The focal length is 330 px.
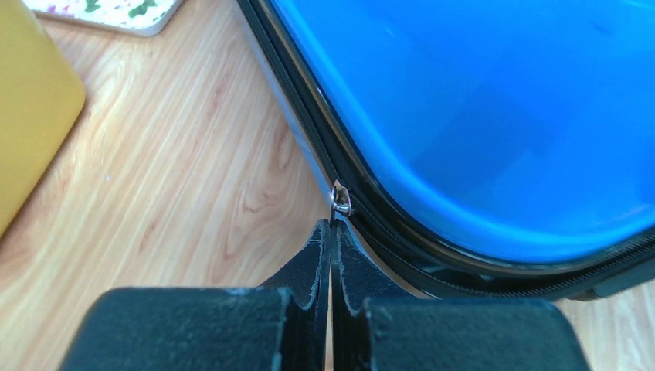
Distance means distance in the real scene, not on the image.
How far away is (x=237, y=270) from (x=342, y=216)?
0.459 feet

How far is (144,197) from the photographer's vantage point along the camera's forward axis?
27.6 centimetres

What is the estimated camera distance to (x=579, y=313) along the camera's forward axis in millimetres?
237

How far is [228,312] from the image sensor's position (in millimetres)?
32

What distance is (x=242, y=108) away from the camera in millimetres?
318

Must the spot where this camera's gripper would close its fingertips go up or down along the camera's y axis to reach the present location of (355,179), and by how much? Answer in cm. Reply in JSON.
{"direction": "up", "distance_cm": 2.1}

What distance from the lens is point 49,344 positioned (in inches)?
8.93

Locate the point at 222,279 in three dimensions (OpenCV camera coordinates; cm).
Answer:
(-8.2, 6.7, 24.7)

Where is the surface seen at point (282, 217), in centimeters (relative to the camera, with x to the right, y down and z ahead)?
(-4.1, 2.3, 26.9)

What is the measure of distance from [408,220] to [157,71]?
0.322 m

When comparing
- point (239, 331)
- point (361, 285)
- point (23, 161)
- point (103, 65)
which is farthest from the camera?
point (103, 65)

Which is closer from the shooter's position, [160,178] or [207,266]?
[207,266]

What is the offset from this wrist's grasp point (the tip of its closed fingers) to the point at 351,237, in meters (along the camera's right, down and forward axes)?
(0.008, 0.000, -0.027)

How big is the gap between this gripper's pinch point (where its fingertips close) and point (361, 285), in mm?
71

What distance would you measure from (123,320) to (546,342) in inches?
1.59

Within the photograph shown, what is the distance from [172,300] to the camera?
33 mm

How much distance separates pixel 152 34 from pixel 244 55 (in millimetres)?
109

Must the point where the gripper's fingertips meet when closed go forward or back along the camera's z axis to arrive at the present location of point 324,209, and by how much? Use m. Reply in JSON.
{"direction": "forward", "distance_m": 0.123}

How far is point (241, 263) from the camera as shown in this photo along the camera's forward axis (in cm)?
25.2

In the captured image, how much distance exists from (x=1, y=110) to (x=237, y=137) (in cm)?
16.3

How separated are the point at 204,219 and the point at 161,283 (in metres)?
0.055

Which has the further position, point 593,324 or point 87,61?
point 87,61

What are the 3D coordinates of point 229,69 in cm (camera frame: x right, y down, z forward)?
(-10.7, -12.2, 34.1)

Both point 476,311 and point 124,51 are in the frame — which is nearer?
point 476,311

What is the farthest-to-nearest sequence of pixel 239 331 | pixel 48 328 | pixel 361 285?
pixel 48 328
pixel 361 285
pixel 239 331

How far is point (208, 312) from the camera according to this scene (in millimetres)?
32

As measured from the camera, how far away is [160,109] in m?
0.317
